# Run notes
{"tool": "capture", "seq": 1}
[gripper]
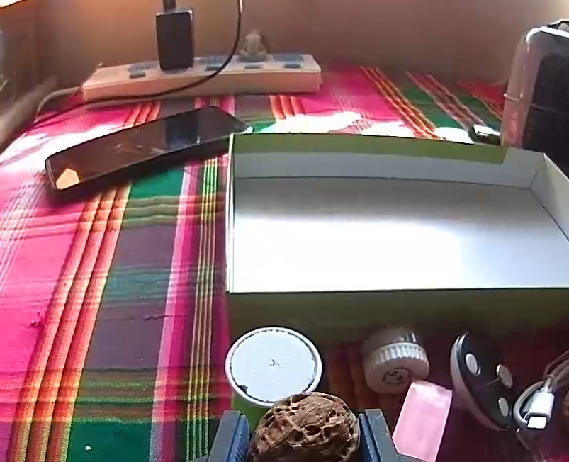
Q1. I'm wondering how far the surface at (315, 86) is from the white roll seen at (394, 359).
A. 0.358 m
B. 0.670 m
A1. A

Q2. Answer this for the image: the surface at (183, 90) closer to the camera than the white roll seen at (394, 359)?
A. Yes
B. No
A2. B

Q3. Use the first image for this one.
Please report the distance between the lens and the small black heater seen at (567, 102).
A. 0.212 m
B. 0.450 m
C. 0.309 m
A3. C

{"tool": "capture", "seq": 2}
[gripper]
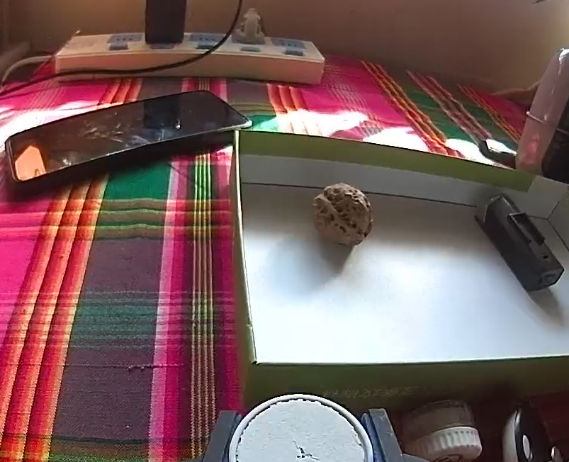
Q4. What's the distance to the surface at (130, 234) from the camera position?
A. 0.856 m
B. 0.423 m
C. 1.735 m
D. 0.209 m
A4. D

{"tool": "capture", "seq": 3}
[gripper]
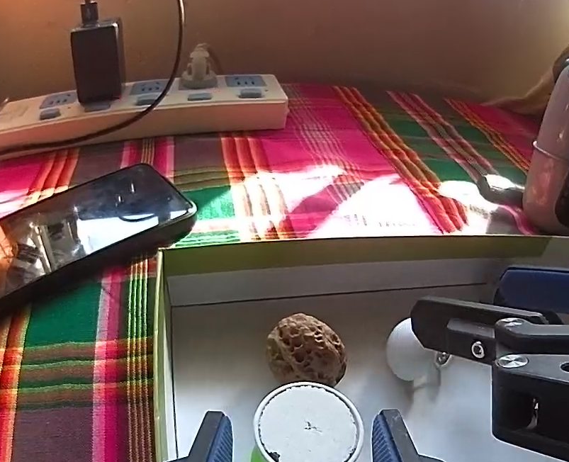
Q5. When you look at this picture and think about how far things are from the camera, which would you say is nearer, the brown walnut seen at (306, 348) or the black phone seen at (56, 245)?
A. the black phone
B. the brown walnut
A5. B

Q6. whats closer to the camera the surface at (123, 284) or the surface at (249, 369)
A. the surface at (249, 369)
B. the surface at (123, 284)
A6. A

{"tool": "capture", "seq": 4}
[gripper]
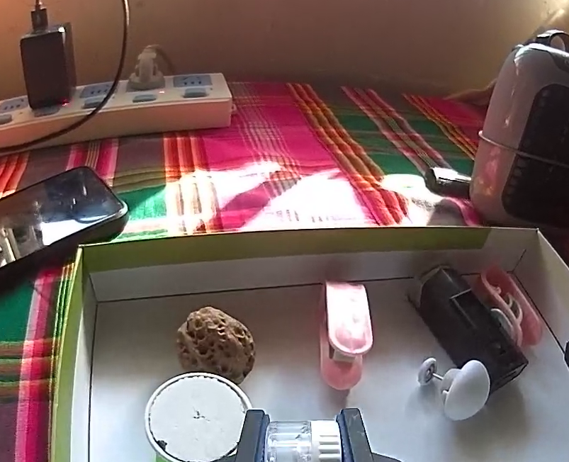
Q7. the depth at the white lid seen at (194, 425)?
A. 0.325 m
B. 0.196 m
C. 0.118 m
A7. C

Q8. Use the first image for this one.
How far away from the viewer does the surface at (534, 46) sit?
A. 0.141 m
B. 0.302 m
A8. B

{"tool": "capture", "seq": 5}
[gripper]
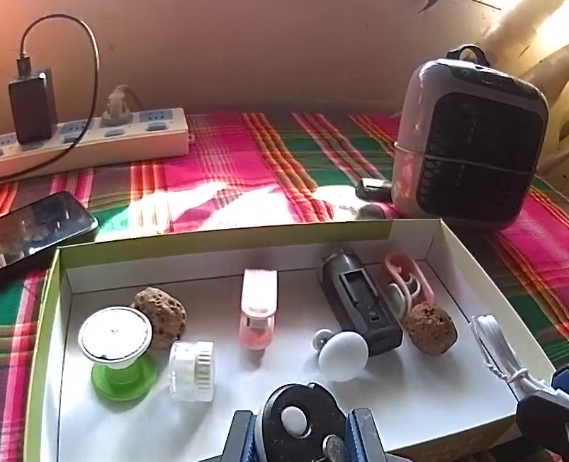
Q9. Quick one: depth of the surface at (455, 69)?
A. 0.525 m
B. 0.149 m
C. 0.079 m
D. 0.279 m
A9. D

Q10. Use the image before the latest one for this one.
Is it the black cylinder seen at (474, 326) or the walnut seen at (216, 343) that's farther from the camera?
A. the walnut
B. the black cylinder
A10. B

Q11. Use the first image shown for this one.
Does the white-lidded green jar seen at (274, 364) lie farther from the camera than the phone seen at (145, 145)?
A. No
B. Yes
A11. A

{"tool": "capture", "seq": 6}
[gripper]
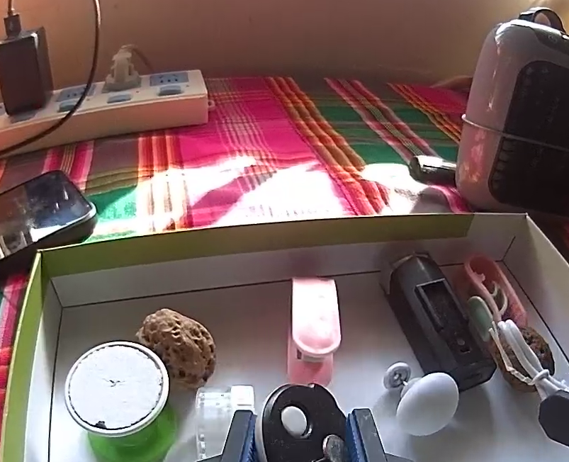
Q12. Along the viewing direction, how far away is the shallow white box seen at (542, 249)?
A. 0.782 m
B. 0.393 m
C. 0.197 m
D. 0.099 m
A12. C

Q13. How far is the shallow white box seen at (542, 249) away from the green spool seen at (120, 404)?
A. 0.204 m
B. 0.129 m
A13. A

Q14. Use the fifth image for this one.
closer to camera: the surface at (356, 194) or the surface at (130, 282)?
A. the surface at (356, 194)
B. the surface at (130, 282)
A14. B

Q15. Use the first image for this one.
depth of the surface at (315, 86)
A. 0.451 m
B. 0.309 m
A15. A

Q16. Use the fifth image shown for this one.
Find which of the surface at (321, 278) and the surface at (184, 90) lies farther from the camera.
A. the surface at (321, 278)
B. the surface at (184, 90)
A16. B

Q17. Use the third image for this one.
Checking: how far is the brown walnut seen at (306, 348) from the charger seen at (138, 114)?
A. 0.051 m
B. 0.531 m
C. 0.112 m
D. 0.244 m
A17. D

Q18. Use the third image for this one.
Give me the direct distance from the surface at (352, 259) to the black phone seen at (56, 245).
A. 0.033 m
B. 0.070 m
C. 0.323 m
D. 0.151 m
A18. D

